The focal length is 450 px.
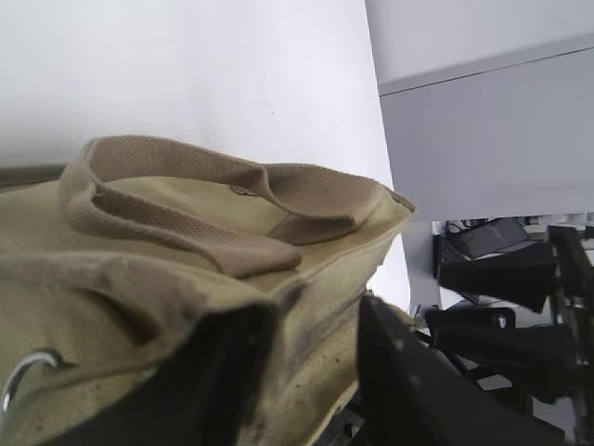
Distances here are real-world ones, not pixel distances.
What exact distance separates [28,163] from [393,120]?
520 millimetres

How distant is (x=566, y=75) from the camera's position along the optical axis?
532mm

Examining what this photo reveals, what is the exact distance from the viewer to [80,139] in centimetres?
22.0

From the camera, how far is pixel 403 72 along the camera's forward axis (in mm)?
570

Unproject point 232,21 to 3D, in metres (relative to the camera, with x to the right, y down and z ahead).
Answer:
(-0.045, -0.127, 0.311)

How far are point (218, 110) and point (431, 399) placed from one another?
25.5 centimetres

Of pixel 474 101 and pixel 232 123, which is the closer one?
pixel 232 123

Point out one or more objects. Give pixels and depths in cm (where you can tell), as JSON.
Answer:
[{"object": "grey panel", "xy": [483, 139], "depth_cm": 62.2}, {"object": "silver metal ring", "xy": [19, 381]}]

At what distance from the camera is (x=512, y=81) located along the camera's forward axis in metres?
0.556

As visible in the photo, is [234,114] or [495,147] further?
[495,147]

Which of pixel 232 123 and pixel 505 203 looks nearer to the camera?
pixel 232 123

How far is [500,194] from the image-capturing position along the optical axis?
67.2cm

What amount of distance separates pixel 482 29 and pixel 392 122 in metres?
0.173

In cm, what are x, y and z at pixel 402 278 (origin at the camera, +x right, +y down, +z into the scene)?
(13.6, 9.0, 60.1)

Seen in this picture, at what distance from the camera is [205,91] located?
0.288m

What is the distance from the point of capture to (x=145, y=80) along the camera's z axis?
0.250 meters

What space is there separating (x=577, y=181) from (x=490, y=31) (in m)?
0.256

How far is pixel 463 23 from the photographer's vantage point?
51.0cm
